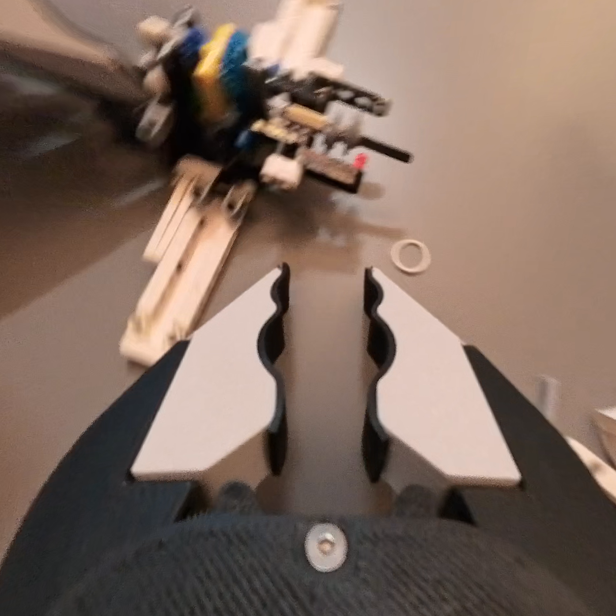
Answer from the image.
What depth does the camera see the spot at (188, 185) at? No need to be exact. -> 18 cm
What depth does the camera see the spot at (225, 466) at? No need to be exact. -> 7 cm
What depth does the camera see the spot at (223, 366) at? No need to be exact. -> 9 cm
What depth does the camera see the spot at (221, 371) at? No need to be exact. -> 9 cm
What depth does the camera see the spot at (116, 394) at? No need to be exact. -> 16 cm
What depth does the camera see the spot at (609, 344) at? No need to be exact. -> 15 cm
